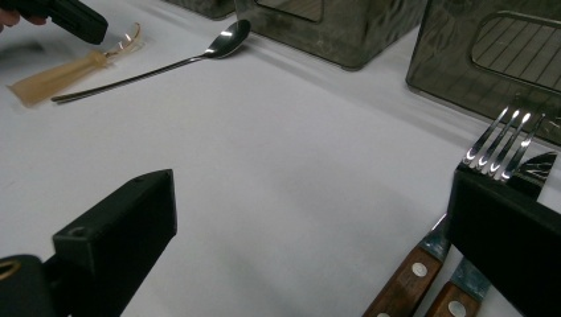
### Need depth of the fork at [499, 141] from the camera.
About 0.162 meters

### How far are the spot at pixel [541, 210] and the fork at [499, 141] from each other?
About 0.117 meters

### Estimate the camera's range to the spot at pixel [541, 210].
About 0.066 meters

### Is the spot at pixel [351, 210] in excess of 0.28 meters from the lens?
Nope

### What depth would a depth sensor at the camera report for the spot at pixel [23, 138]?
About 0.219 meters

